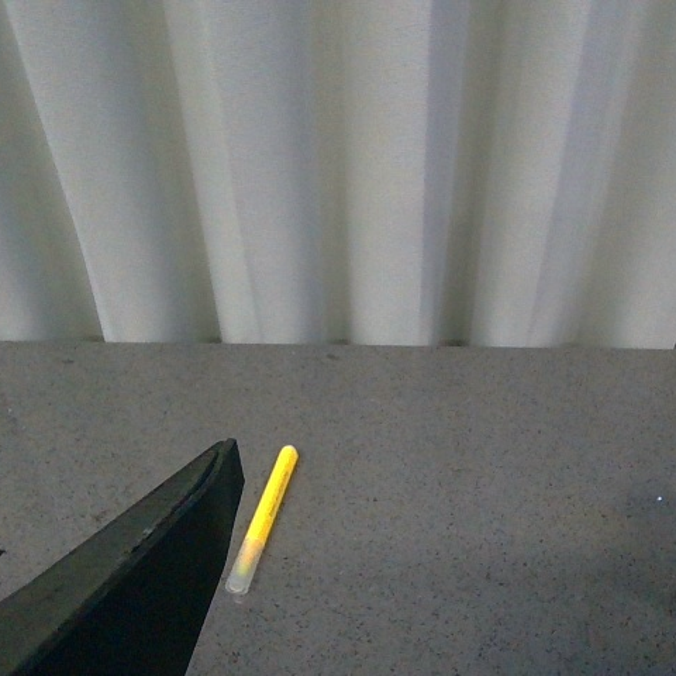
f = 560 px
1. Side offset from my fingertips to the yellow pen?
Measured sideways from the fingers, the position of the yellow pen is 11.7 cm to the left.
2. As viewed from the wrist camera, by how much is the yellow pen above or below the gripper's line?
To bring the jaws onto the yellow pen vertically in the wrist view, the gripper should travel 24.5 cm down.
3. 40 cm forward along the gripper axis — would that still leave it short of the yellow pen?
No.
